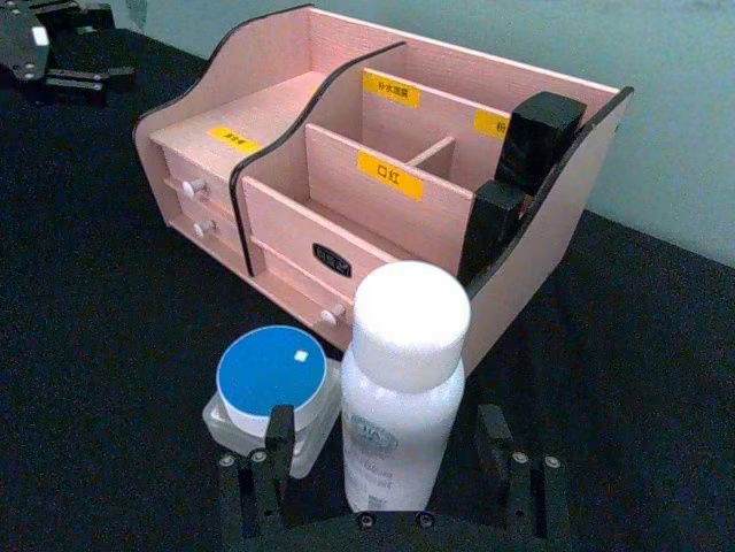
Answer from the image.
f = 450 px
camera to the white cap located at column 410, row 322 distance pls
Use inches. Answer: That's 5.1 in.
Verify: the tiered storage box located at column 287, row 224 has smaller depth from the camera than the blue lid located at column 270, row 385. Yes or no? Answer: no
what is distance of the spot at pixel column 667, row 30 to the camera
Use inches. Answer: 12.5 in, roughly.
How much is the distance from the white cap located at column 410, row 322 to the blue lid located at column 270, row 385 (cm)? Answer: Estimated: 11.3 cm.
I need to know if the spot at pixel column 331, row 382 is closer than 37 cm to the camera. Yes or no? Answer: yes
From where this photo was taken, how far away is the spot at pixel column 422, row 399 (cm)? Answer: Approximately 14.3 cm.
